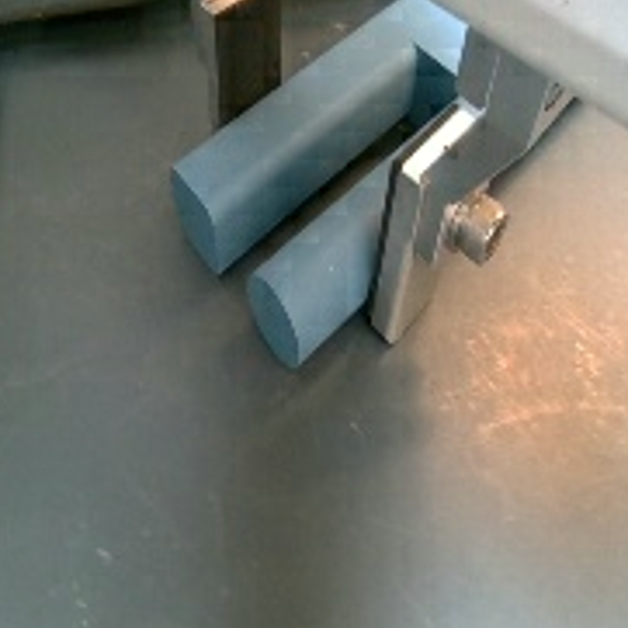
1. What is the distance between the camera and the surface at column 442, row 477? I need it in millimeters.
122mm
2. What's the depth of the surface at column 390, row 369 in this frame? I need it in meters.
0.13m
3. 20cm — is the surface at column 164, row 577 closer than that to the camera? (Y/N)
Y
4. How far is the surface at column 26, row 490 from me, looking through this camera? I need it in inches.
5in
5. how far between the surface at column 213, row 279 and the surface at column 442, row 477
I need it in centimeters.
7cm
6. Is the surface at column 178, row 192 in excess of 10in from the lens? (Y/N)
N
